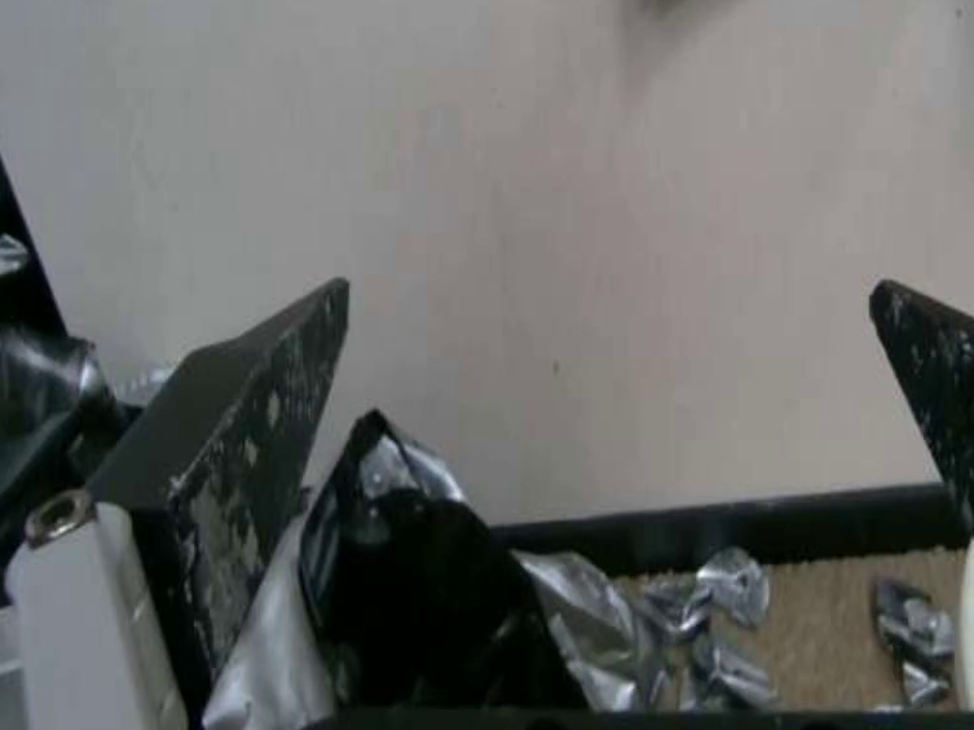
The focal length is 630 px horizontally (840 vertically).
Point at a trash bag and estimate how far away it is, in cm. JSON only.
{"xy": [423, 610], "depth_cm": 42.0}
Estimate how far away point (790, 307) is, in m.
0.471
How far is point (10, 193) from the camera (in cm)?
44.7
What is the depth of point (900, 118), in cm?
42.1
